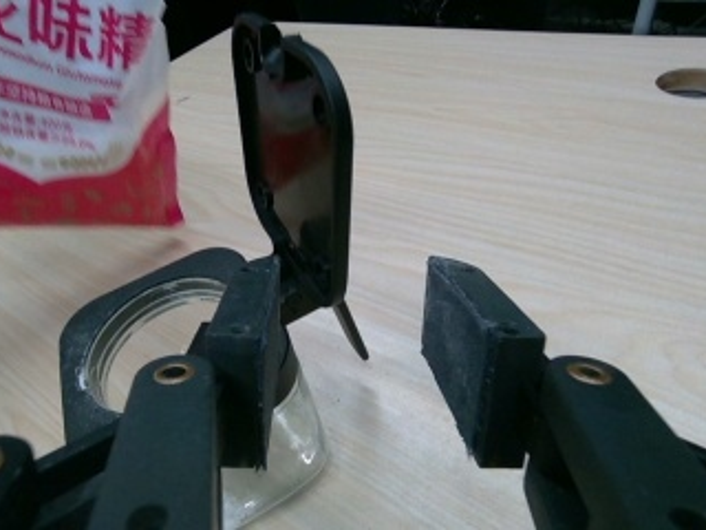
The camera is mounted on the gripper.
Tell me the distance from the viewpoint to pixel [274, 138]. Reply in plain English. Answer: It's about 14.6 centimeters away.
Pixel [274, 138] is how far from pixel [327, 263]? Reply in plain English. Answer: Looks like 4.4 centimeters.
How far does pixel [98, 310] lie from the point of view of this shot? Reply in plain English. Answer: Pixel [98, 310] sits about 17.2 centimeters away.
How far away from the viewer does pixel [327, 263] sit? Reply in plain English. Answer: Estimated at 13.3 centimeters.
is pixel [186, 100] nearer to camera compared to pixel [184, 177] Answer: No
